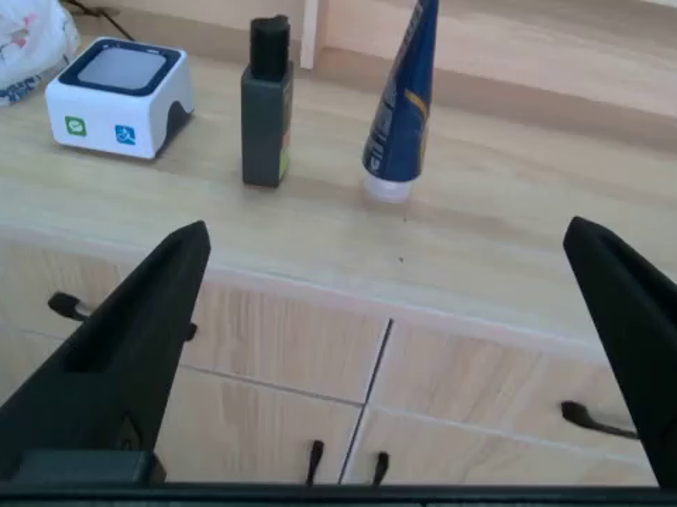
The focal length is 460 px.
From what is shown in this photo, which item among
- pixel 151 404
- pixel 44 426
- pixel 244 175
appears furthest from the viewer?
pixel 244 175

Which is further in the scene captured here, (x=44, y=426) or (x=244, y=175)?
(x=244, y=175)

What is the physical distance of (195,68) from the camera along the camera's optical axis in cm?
60.9

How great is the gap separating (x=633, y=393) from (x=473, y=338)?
283 millimetres

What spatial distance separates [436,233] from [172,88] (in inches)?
11.40

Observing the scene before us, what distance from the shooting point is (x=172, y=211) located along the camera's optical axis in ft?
1.336

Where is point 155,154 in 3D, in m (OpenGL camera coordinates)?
(-0.181, 0.098, -0.463)

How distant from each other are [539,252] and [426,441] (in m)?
0.230

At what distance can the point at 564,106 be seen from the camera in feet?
2.144

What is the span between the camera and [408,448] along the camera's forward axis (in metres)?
0.501

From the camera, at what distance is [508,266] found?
0.408 meters

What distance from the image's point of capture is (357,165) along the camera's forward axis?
490mm

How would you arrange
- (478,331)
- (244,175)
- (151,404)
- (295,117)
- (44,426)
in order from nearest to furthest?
1. (44,426)
2. (151,404)
3. (478,331)
4. (244,175)
5. (295,117)

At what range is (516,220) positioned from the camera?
453mm

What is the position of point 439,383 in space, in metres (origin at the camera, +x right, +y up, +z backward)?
(0.090, -0.116, -0.407)

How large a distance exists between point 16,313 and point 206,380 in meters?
0.188

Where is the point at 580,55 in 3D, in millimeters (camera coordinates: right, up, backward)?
(352, 289, -654)

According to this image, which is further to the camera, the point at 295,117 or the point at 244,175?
the point at 295,117

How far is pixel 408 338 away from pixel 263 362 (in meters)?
0.137

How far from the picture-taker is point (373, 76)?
652 millimetres

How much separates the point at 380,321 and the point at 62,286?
27.2cm

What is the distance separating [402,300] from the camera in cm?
36.5

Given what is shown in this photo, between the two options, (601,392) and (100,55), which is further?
(100,55)
